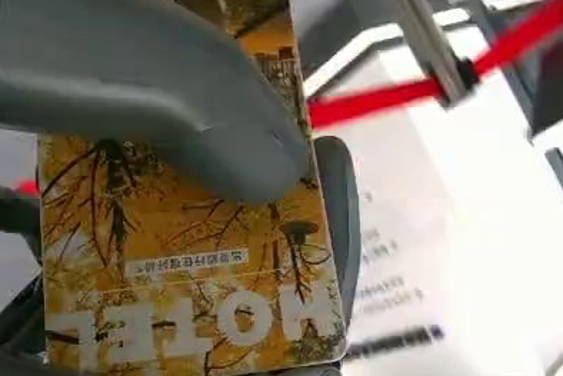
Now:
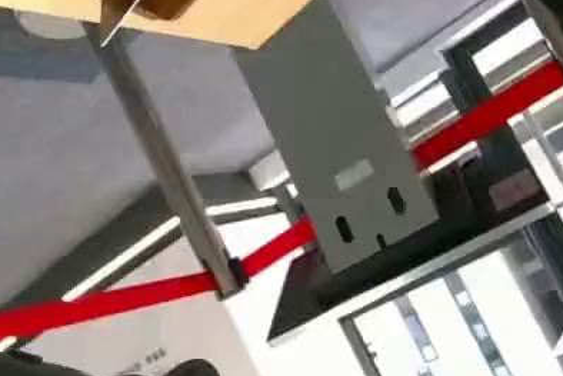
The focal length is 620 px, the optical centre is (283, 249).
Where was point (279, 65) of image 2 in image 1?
out of view
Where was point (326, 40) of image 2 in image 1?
out of view
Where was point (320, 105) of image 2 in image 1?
out of view
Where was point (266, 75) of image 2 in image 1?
out of view
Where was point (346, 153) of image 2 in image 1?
out of view
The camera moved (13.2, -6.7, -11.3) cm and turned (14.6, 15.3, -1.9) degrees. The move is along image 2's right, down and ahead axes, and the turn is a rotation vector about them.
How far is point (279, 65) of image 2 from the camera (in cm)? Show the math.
In image 1: out of view, so can't triangulate
Depth by eye: about 110.7 cm
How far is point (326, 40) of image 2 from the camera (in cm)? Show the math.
In image 1: out of view, so can't triangulate
Depth by eye: about 106.7 cm
